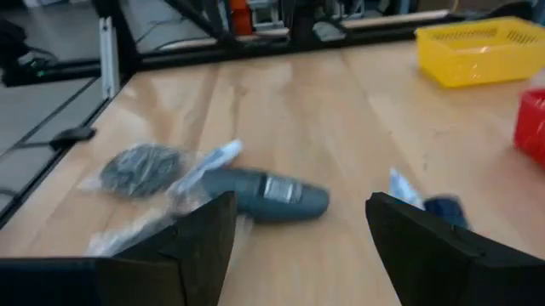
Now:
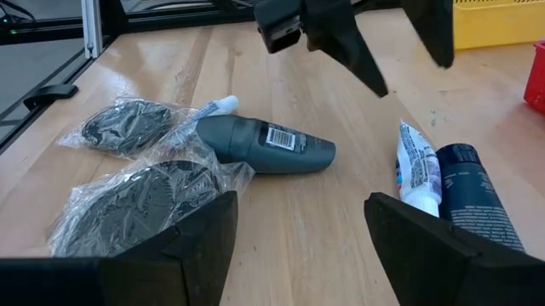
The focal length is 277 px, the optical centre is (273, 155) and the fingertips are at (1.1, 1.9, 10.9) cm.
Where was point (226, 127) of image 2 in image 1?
[228, 179]
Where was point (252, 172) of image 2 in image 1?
[251, 223]
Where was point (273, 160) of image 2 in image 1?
[271, 208]
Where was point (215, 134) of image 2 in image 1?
[219, 186]
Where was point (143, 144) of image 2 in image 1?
[155, 190]
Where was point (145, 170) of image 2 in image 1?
[155, 222]
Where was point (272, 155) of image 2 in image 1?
[271, 204]
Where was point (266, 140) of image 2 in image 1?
[265, 192]
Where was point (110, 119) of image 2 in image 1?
[125, 163]
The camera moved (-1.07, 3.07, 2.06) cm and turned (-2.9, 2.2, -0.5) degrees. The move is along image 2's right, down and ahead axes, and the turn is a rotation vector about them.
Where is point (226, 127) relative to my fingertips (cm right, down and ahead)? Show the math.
Match in image 1: (228, 179)
Lens distortion: small
Corrected for the turn = (228, 179) rotated by (2.9, -2.2, 0.5) degrees = (217, 165)
Disparity in y = 165 - 127 = 38 px
Pixels from centre = 165 - 155 = 10 px
Depth = (focal length · move down - pixels from centre · move ahead) / disparity = (277 · 3.07 - 10 · 2.06) / 38 = (850.39 - 20.6) / 38 = 829.79 / 38 = 21.8 cm
Right of the camera = (x - centre x) · depth / focal length = (226 - 273) · 21.8 / 277 = -3.7 cm
Down from the camera = (y - centre y) · depth / focal length = (127 - 155) · 21.8 / 277 = -2.2 cm
From the fingertips = (right, down, depth) - fingertips = (-3.7, -2.2, 21.8) - (1.1, 1.9, 10.9) = (-4.8, -4.1, 10.9) cm
Would closing now pinch that exact spot? no
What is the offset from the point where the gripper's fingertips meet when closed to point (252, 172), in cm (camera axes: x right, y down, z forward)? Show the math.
Match in image 1: (251, 223)
Lens distortion: small
Corrected for the turn = (251, 223) rotated by (2.9, -2.2, 0.5) degrees = (240, 208)
Disparity in y = 208 - 172 = 36 px
Pixels from centre = 208 - 155 = 53 px
Depth = (focal length · move down - pixels from centre · move ahead) / disparity = (277 · 3.07 - 53 · 2.06) / 36 = (850.39 - 109.18) / 36 = 741.21 / 36 = 20.6 cm
Right of the camera = (x - centre x) · depth / focal length = (252 - 273) · 20.6 / 277 = -1.6 cm
Down from the camera = (y - centre y) · depth / focal length = (172 - 155) · 20.6 / 277 = 1.3 cm
From the fingertips = (right, down, depth) - fingertips = (-1.6, 1.3, 20.6) - (1.1, 1.9, 10.9) = (-2.7, -0.6, 9.7) cm
Would closing now pinch that exact spot? no
